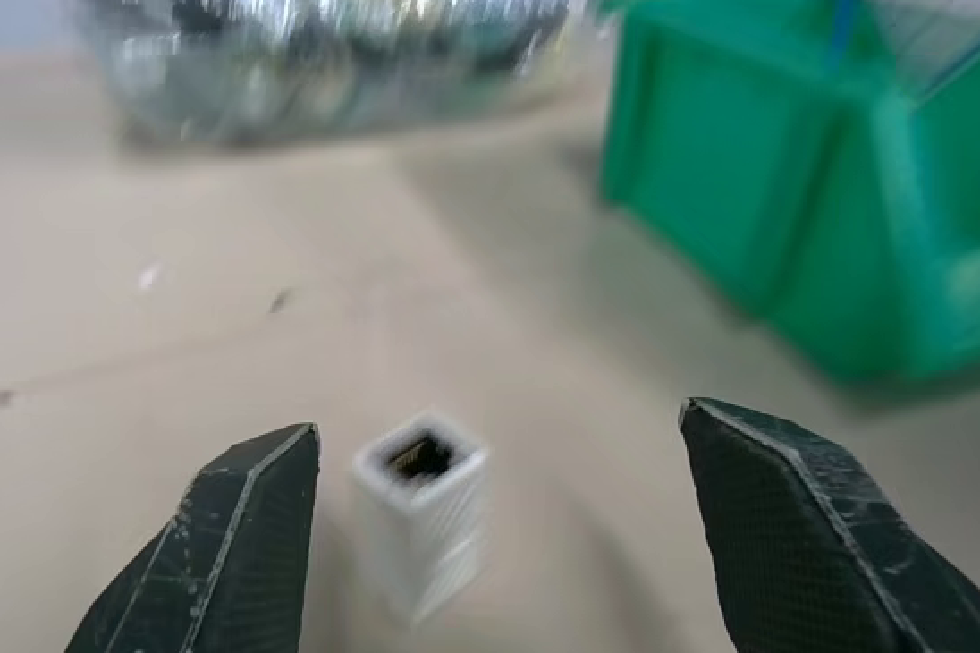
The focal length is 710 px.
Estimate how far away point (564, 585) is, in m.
0.140
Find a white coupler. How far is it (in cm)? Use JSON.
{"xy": [421, 514], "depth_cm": 11.1}
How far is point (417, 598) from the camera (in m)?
0.128
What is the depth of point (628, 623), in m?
0.133
